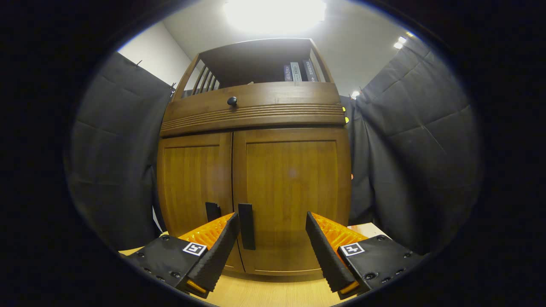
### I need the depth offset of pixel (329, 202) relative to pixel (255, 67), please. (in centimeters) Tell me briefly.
Just about -33.6 centimeters.

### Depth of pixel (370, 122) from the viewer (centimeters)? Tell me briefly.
Maybe 92.9 centimeters.

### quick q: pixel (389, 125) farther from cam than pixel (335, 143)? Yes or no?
yes

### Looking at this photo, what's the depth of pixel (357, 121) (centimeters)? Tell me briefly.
Estimated at 108.5 centimeters.

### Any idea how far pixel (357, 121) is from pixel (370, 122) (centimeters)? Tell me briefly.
roughly 16.7 centimeters

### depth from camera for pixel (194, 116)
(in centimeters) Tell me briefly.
32.4 centimeters or so.

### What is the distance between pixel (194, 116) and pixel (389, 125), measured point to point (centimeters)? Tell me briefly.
I'd say 108.6 centimeters.

